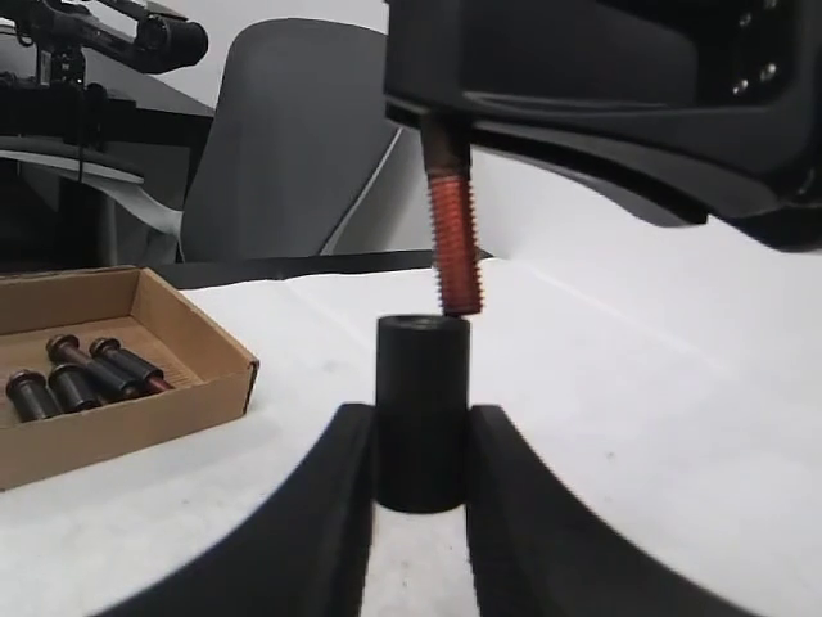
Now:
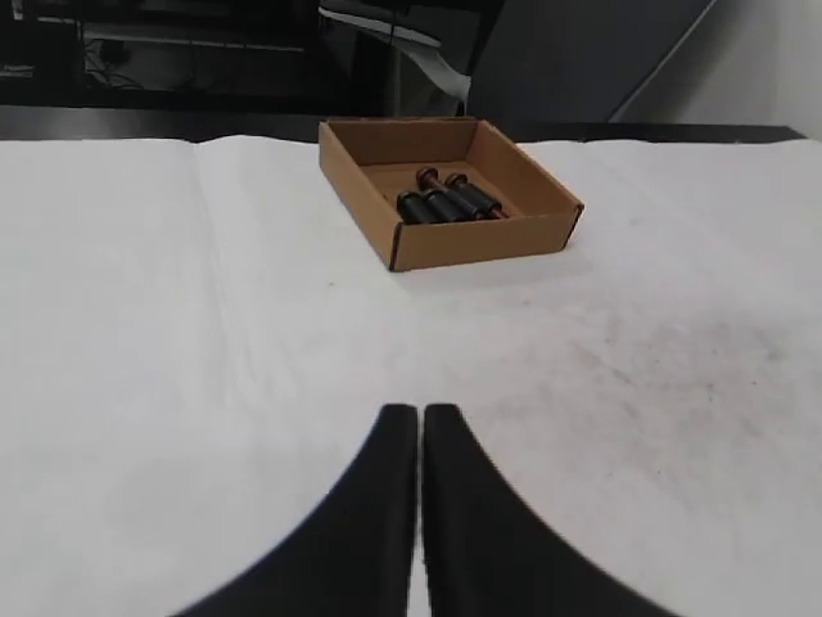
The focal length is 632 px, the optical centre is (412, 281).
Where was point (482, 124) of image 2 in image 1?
[144, 272]
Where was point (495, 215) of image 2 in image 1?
[153, 386]
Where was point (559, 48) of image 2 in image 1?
[266, 182]
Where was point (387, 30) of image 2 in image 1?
[74, 167]
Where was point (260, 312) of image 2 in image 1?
out of view
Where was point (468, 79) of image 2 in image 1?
[179, 214]
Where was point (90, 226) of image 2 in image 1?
out of view
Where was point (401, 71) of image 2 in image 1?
[115, 210]
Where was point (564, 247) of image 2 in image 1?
[245, 411]
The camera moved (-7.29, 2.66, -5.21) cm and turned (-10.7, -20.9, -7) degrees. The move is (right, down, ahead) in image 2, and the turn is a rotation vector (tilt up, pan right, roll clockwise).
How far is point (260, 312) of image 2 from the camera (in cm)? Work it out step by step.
Match in image 1: out of view, so can't triangulate
Depth by eye: about 36.1 cm
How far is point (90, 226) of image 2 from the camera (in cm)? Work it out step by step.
Match in image 1: out of view, so can't triangulate
Depth by eye: about 39.5 cm
